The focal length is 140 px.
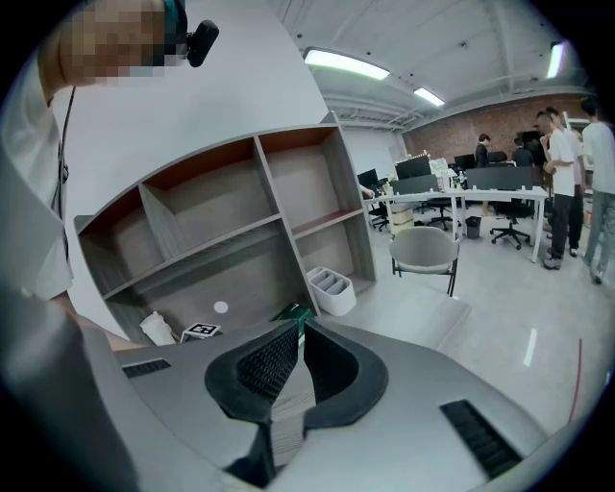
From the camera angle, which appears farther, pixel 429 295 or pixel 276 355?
pixel 429 295

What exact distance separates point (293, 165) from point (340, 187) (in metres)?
0.185

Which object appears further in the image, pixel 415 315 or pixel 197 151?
pixel 415 315

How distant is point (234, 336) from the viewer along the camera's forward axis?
0.233 ft

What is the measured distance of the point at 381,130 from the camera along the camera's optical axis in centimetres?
376.7

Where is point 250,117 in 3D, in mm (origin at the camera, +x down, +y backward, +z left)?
(-433, -379, 193)

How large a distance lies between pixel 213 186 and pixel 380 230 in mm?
3718

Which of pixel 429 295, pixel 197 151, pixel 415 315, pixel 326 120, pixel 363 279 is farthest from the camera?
pixel 363 279

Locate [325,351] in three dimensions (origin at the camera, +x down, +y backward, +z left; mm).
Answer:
(63, -75, -11)

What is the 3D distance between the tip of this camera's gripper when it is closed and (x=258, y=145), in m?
0.371

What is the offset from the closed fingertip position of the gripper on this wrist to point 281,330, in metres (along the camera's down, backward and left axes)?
(0.002, 0.021, 0.010)

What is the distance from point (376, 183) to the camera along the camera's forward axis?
2.806 meters

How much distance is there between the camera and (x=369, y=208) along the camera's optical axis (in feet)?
12.608

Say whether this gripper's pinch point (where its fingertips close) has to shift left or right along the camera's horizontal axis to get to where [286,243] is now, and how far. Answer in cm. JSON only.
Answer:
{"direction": "left", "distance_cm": 5.3}

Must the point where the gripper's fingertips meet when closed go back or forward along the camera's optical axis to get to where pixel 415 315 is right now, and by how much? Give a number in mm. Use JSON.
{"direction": "forward", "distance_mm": 208}

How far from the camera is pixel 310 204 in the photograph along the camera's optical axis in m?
0.517

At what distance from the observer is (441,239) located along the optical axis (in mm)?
642

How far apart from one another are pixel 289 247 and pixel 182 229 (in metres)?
0.351

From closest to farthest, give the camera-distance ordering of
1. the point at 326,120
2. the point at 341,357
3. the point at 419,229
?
1. the point at 341,357
2. the point at 326,120
3. the point at 419,229

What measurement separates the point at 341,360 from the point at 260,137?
443 millimetres

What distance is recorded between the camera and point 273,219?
0.348 m

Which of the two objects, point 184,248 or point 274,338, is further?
point 184,248

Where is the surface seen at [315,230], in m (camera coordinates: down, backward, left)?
(-0.041, -0.394, -0.023)

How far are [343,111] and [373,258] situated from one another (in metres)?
4.059

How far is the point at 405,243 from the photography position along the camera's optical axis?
0.818 m

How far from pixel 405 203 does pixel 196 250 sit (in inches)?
131.18

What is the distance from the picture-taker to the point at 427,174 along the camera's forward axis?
171.9 cm
